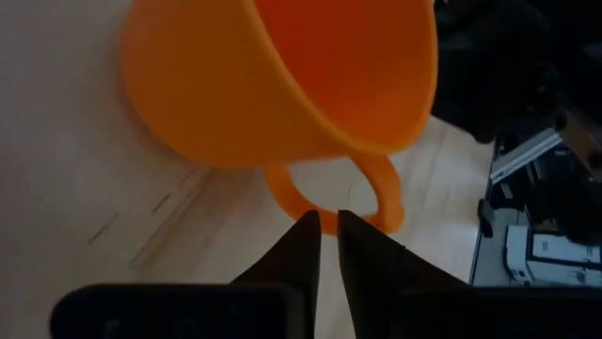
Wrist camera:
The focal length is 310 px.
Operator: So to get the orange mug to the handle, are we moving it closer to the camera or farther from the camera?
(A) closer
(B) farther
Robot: B
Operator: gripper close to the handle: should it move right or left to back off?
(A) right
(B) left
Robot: A
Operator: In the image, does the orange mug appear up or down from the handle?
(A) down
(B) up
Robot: B
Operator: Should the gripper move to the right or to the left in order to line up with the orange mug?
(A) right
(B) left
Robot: B
